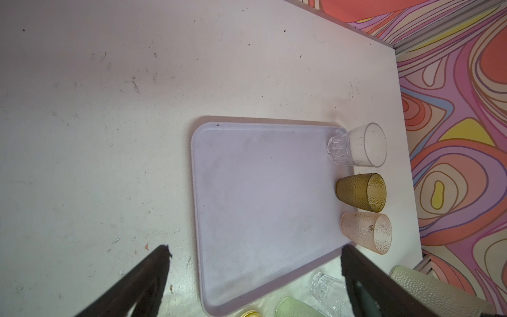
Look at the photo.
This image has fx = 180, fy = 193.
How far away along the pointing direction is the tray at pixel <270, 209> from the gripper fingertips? 18.3 centimeters
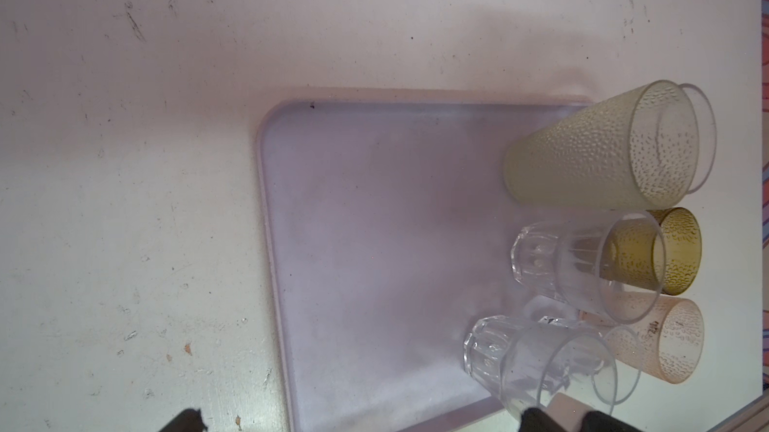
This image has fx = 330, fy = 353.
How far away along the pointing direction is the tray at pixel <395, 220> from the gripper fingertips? 19.0 centimeters
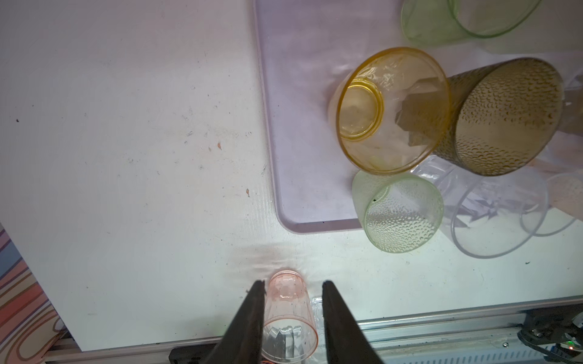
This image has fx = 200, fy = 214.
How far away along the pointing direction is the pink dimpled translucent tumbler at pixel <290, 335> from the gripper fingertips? 8.1 centimeters
